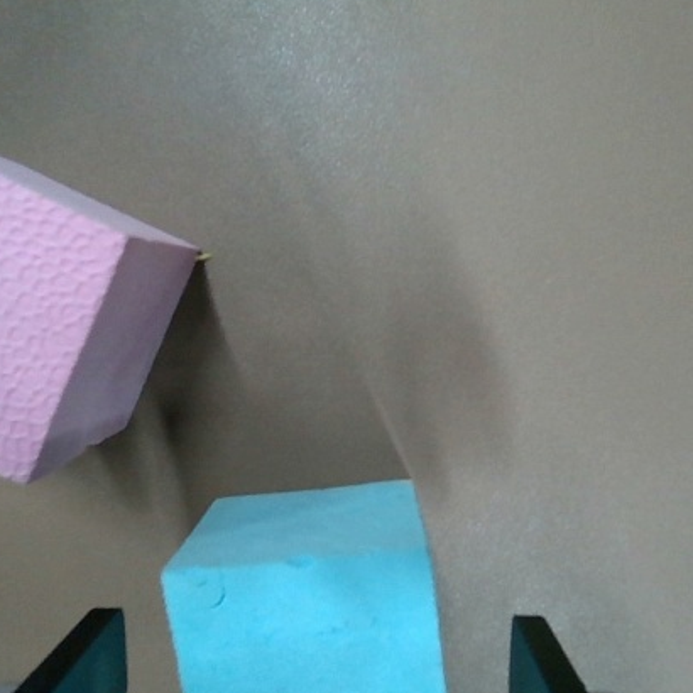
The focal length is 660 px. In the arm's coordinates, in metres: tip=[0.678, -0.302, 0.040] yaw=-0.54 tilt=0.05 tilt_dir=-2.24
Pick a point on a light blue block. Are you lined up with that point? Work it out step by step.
Light blue block: pixel (300, 592)
Spot straight below the gripper: (319, 648)
Offset right in the picture ≈ -0.002 m
Offset up in the picture ≈ 0.021 m
Picture right, in the arm's axes = (cos(yaw), sin(yaw)) = (cos(-0.54), sin(-0.54)) = (0.858, -0.514)
Picture up, in the arm's axes = (-sin(yaw), cos(yaw)) = (0.514, 0.858)
Move = offset right × picture right + offset up × picture up = -0.002 × (0.858, -0.514) + 0.021 × (0.514, 0.858) = (0.009, 0.019) m
Target = tip + move = (0.678, -0.302) + (0.009, 0.019) = (0.687, -0.283) m
Distance to move = √(0.009² + 0.019²) = 0.021 m
Lined up (within 0.02 m)? 0.021 ≥ 0.02, so no
